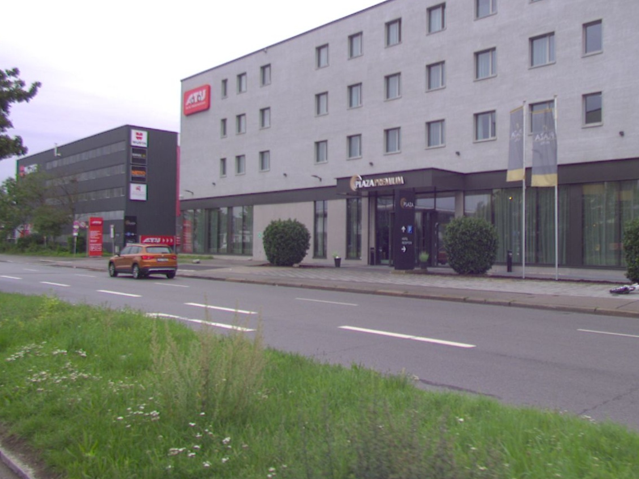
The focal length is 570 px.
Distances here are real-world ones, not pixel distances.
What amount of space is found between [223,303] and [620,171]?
17164 millimetres

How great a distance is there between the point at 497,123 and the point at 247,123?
73.5 feet

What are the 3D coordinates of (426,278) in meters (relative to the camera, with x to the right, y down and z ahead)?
(4.46, 1.58, 23.22)

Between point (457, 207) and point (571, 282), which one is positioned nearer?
point (571, 282)

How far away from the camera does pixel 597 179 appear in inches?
912

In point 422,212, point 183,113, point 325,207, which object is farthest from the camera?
point 183,113

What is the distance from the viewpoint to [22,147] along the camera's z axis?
20096 millimetres

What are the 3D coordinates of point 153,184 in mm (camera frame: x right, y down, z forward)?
(-16145, -5367, 58841)

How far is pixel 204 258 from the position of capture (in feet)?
150

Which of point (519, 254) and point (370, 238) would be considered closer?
point (519, 254)

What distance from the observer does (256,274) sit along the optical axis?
95.8ft

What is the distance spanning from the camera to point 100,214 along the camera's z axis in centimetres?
6170

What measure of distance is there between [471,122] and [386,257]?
1238 centimetres

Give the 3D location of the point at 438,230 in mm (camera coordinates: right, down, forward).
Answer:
(6452, -457, 30050)

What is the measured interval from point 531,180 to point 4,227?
6947 cm

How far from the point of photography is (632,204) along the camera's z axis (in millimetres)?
22239

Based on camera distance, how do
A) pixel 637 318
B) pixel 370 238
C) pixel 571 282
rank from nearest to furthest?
pixel 637 318 < pixel 571 282 < pixel 370 238

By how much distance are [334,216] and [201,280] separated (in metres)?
11.3

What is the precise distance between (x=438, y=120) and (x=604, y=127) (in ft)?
30.6

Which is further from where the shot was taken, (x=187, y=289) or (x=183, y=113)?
(x=183, y=113)

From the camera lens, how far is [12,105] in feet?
63.7

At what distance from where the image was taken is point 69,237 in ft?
190

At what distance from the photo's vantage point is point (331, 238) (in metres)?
36.5
